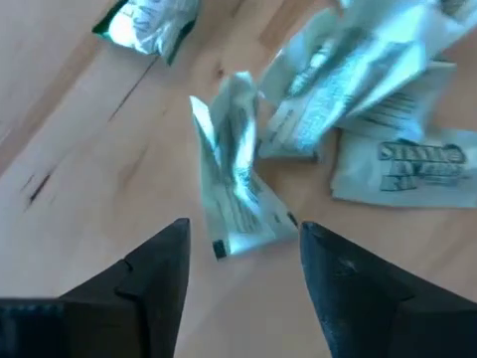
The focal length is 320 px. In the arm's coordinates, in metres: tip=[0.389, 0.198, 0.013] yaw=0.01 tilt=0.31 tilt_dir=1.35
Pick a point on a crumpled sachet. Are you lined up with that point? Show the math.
Crumpled sachet: pixel (234, 179)
Spot straight below the gripper: (249, 236)
Error right in the picture ~ -0.006 m
Error up in the picture ~ 0.020 m
Picture right, in the arm's axes = (cos(yaw), sin(yaw)) = (cos(0.01), sin(0.01)) = (1.000, 0.010)
Picture up, in the arm's axes = (-sin(yaw), cos(yaw)) = (-0.010, 1.000)
Move = error right * picture right + error up * picture up = -0.006 * (1.000, 0.010) + 0.020 * (-0.010, 1.000) = (-0.006, 0.020) m
Target = tip + move = (0.389, 0.198) + (-0.006, 0.020) = (0.383, 0.218) m
Distance to move = sqrt((-0.006)**2 + 0.020**2) = 0.021 m
Lined up (within 0.02 m)? 0.021 >= 0.02, so no
